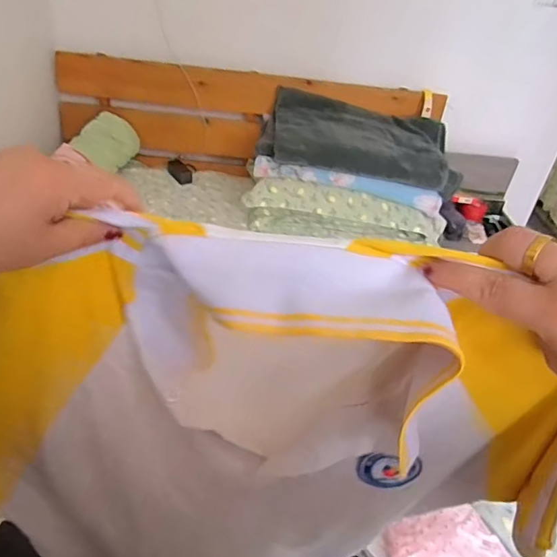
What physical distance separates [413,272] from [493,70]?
1968 mm

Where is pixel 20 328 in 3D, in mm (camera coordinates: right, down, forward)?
(-179, 35, 344)

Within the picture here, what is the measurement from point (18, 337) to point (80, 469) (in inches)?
4.69

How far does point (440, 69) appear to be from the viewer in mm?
2008

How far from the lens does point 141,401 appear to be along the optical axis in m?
0.368

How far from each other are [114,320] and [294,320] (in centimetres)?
14.2

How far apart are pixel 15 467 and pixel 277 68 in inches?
74.54

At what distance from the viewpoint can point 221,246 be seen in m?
0.314

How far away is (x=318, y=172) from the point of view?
1754 millimetres

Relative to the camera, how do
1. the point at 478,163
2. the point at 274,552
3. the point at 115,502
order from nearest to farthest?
the point at 115,502 → the point at 274,552 → the point at 478,163

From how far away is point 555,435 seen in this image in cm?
34.7

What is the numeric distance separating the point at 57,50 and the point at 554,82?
1823 millimetres

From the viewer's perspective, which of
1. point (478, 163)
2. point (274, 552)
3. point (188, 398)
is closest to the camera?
point (188, 398)

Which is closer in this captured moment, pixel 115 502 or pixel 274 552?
pixel 115 502

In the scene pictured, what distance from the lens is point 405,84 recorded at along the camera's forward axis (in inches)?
79.76

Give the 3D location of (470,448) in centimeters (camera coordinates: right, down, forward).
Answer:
(14.1, 12.6, 37.1)

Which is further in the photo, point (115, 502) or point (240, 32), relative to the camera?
point (240, 32)

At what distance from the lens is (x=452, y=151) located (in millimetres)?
2125

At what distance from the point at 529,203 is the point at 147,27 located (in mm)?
1695

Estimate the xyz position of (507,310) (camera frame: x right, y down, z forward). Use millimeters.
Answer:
(119, 17, 267)

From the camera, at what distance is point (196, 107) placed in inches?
78.15

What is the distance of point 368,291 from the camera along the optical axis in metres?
0.295

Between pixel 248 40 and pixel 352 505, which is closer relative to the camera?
pixel 352 505
